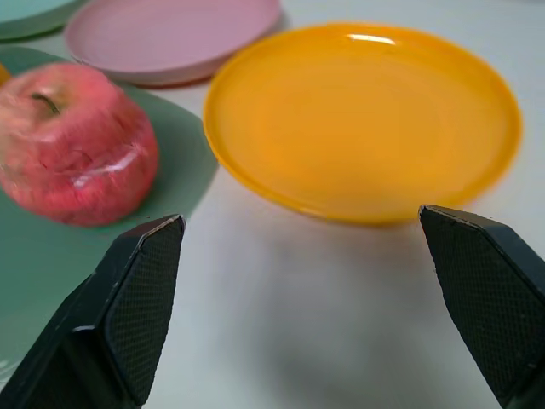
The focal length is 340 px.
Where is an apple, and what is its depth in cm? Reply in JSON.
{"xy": [80, 152], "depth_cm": 14.5}
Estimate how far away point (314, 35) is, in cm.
27.8
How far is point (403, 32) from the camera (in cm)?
26.5
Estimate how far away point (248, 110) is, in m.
0.239
